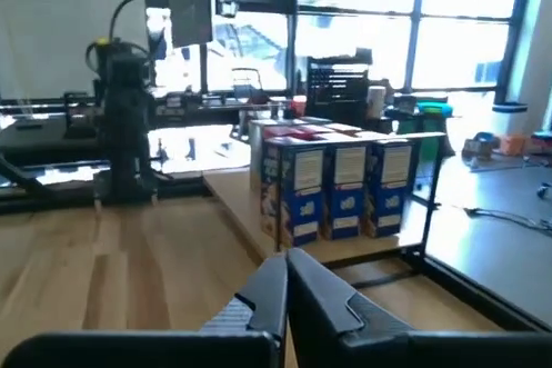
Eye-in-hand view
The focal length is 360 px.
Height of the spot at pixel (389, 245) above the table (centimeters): 4.4
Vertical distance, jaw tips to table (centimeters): 19.7
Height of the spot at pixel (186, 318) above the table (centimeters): 0.0
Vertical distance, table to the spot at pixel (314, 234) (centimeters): 5.5
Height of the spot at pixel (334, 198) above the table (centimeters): 10.1
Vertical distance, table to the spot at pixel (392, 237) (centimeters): 4.6
